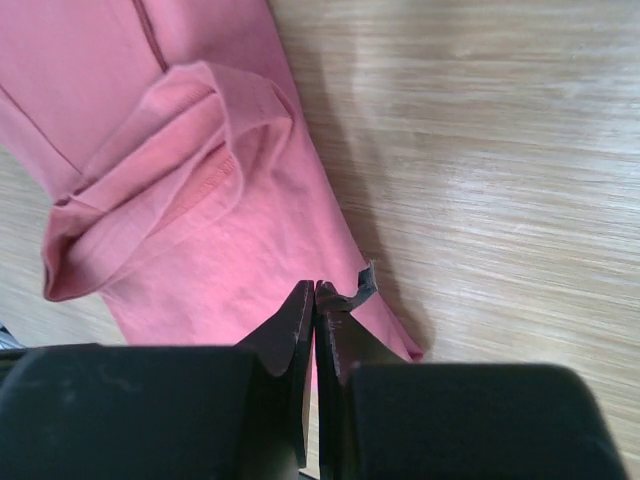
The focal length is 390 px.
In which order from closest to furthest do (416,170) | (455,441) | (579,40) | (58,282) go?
(455,441) < (579,40) < (416,170) < (58,282)

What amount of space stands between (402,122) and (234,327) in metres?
0.175

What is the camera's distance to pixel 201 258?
0.238 m

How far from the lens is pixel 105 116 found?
21.5 cm

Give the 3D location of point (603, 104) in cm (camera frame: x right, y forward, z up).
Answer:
(9.4, 12.9, 4.5)

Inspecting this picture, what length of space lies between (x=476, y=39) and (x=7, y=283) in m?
0.574

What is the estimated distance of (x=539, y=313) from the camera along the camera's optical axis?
0.188 m

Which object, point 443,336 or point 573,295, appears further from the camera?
point 443,336

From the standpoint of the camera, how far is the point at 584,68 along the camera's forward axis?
0.125 m

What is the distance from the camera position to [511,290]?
0.187 metres

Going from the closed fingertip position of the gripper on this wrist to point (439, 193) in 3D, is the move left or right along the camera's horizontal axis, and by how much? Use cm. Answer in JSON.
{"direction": "right", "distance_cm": 5.5}

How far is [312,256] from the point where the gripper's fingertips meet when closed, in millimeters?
48

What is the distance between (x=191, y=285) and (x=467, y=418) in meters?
0.248

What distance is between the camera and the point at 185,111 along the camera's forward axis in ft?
0.567

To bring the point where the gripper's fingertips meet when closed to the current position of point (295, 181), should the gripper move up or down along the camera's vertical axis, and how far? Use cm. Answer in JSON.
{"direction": "up", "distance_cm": 4.4}

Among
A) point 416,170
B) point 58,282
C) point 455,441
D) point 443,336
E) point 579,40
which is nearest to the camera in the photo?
point 455,441

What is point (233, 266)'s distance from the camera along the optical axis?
230mm

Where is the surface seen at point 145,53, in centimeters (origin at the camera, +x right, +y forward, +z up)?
(-8.2, 18.0, 8.6)

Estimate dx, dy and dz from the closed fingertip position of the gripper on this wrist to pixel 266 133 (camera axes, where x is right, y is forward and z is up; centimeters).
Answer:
(-2.0, 1.0, 6.1)

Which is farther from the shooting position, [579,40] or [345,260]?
[345,260]

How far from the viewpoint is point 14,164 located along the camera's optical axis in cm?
30.5

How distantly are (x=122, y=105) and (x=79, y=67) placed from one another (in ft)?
0.104

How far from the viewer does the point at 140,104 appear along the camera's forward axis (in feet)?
0.615

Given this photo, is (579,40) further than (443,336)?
No

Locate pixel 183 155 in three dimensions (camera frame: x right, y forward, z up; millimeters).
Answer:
(-68, 191, 41)

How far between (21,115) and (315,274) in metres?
0.218

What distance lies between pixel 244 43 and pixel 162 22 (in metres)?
0.039
